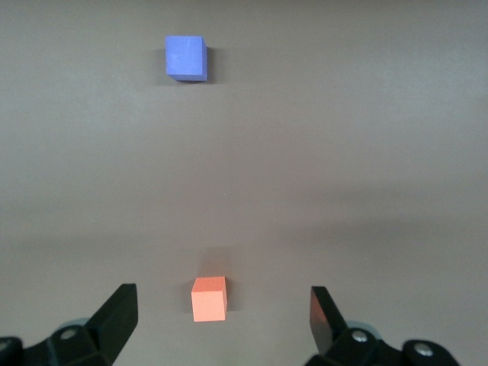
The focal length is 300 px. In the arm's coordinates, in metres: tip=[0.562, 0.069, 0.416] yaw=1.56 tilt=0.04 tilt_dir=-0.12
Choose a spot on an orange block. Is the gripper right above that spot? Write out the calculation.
Orange block: pixel (210, 300)
Spot straight below the gripper: (239, 181)
Offset right in the image ~ -0.059 m
Offset up in the image ~ -0.219 m
Image right, in the arm's axes = (cos(yaw), sin(yaw)) = (cos(1.56), sin(1.56)) = (0.011, 1.000)
Image up, in the arm's axes = (-sin(yaw), cos(yaw)) = (-1.000, 0.011)
Move = offset right * image right + offset up * image up = -0.059 * (0.011, 1.000) + (-0.219) * (-1.000, 0.011) = (0.218, -0.061) m
Goal = tip + move = (0.562, 0.069) + (0.218, -0.061) = (0.780, 0.008) m
Length of the move = sqrt(0.218**2 + (-0.061)**2) = 0.226 m
Lined up (within 0.02 m)? 0.226 >= 0.02, so no
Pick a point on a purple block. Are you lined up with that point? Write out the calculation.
Purple block: pixel (187, 58)
Spot straight below the gripper: (239, 181)
Offset right in the image ~ -0.078 m
Offset up in the image ~ 0.212 m
Image right, in the arm's axes = (cos(yaw), sin(yaw)) = (cos(1.56), sin(1.56)) = (0.011, 1.000)
Image up, in the arm's axes = (-sin(yaw), cos(yaw)) = (-1.000, 0.011)
Move = offset right * image right + offset up * image up = -0.078 * (0.011, 1.000) + 0.212 * (-1.000, 0.011) = (-0.213, -0.076) m
Goal = tip + move = (0.562, 0.069) + (-0.213, -0.076) = (0.349, -0.007) m
Length of the move = sqrt((-0.213)**2 + (-0.076)**2) = 0.226 m
Lined up (within 0.02 m)? 0.226 >= 0.02, so no
